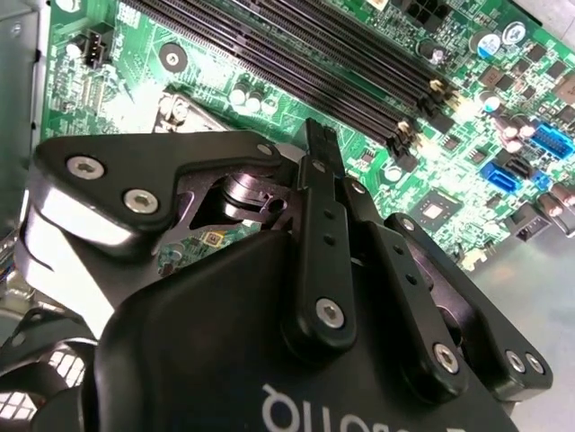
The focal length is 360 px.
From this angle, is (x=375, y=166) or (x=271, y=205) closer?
(x=271, y=205)

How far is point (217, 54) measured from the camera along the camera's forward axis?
15.0cm

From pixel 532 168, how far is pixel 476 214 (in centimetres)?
3.7

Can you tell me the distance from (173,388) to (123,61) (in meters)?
0.147

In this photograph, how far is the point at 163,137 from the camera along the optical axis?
0.098m

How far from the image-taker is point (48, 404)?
16.0cm

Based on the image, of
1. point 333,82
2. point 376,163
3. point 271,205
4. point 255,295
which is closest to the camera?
point 255,295

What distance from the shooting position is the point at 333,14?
0.133 meters

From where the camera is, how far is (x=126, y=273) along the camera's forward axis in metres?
0.075

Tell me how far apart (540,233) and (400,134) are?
104 mm

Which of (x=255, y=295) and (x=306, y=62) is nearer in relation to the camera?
(x=255, y=295)

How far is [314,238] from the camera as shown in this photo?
8.8 cm

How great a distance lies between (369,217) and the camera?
0.406ft

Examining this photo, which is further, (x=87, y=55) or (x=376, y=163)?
(x=376, y=163)

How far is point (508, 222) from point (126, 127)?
204 millimetres

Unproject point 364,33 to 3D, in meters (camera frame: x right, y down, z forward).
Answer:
(0.030, -0.070, 0.136)

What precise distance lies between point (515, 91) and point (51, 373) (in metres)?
0.262

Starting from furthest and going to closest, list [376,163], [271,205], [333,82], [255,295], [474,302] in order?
[376,163] → [333,82] → [271,205] → [474,302] → [255,295]

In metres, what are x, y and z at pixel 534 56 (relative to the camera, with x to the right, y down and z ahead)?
(0.100, -0.063, 0.141)

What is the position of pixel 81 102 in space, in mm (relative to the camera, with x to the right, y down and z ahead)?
(-97, -53, 167)

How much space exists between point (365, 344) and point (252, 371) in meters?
0.029

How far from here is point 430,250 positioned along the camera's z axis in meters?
0.123

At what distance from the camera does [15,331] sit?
0.171 m
